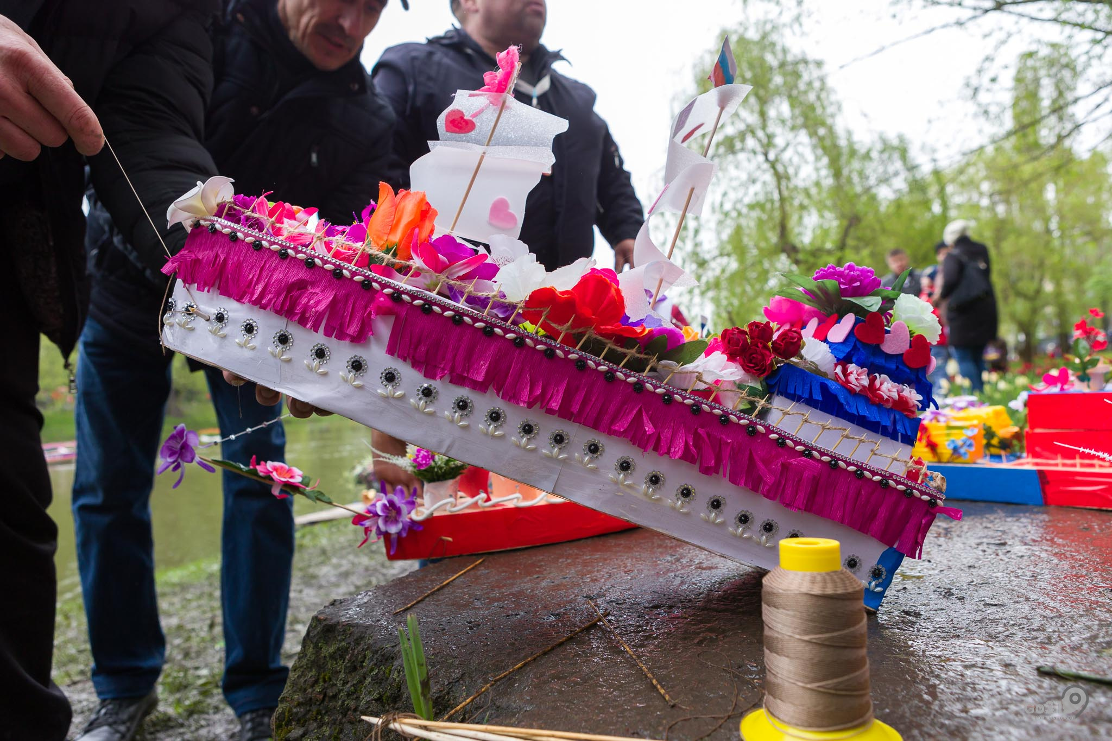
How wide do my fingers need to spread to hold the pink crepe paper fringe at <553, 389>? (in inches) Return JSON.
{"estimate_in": 2.5}
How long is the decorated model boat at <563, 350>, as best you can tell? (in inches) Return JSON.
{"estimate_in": 32.0}
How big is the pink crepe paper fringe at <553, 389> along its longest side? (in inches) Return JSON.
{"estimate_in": 31.1}
